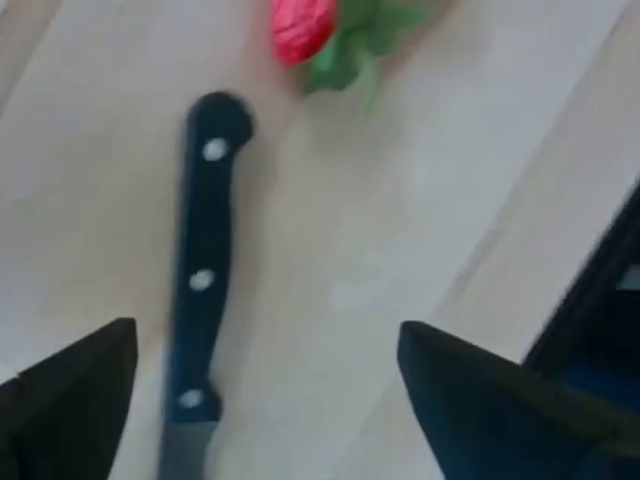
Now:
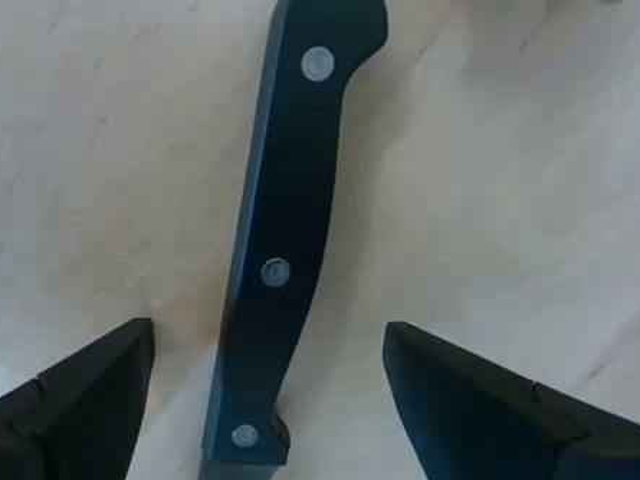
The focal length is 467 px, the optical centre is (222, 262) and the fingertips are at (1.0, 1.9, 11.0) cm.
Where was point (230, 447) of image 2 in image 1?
[182, 409]
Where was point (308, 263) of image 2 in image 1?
[221, 273]
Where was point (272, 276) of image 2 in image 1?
[199, 284]
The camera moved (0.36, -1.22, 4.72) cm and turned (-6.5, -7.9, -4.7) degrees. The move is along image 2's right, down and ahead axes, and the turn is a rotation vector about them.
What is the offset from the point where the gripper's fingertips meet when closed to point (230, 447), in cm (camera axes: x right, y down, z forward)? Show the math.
Same point in image 1: (182, 409)
Lens distortion: small
Corrected for the turn = (182, 409) rotated by (6.5, 7.9, 4.7) degrees = (237, 351)
Disparity in y = 351 - 447 = -96 px
Pixels from centre = 351 - 262 = 89 px
Depth = (focal length * move down - pixels from centre * move ahead) / disparity = (467 * (-1.22) - 89 * 4.72) / (-96) = (-569.74 - 420.08) / (-96) = -989.82 / (-96) = 10.3 cm
Right of the camera = (x - centre x) * depth / focal length = (230 - 222) * 10.3 / 467 = 0.2 cm
Down from the camera = (y - centre y) * depth / focal length = (447 - 262) * 10.3 / 467 = 4.1 cm
Offset = (right, down, depth) - fingertips = (0.2, 4.1, 10.3) - (1.0, 1.9, 11.0) = (-0.8, 2.2, -0.7) cm
Would the fingertips close on that exact spot? no
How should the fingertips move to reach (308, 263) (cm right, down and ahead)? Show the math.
Same point in image 1: (221, 273)
Lens distortion: small
Corrected for the turn = (221, 273) rotated by (6.5, 7.9, 4.7) degrees = (287, 222)
Disparity in y = 222 - 263 = -41 px
Pixels from centre = 222 - 262 = -40 px
Depth = (focal length * move down - pixels from centre * move ahead) / disparity = (467 * (-1.22) - (-40) * 4.72) / (-41) = (-569.74 - (-188.8)) / (-41) = -380.94 / (-41) = 9.3 cm
Right of the camera = (x - centre x) * depth / focal length = (308 - 222) * 9.3 / 467 = 1.7 cm
Down from the camera = (y - centre y) * depth / focal length = (263 - 262) * 9.3 / 467 = 0.0 cm
Offset = (right, down, depth) - fingertips = (1.7, 0.0, 9.3) - (1.0, 1.9, 11.0) = (0.7, -1.9, -1.7) cm
Would the fingertips close on that exact spot? no
